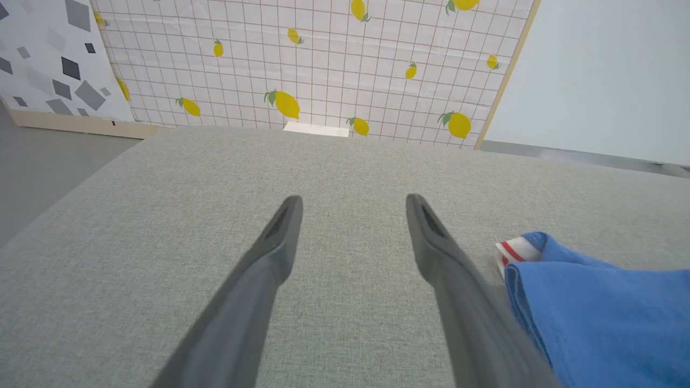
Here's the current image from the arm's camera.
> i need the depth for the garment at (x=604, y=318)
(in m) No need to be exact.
About 0.16 m
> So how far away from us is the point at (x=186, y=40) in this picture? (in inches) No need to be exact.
About 31 in
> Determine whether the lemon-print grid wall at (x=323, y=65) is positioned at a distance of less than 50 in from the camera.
Yes
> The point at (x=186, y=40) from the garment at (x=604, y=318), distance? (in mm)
About 1038 mm
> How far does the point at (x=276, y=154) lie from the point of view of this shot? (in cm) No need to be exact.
About 34 cm
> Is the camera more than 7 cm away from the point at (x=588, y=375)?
Yes
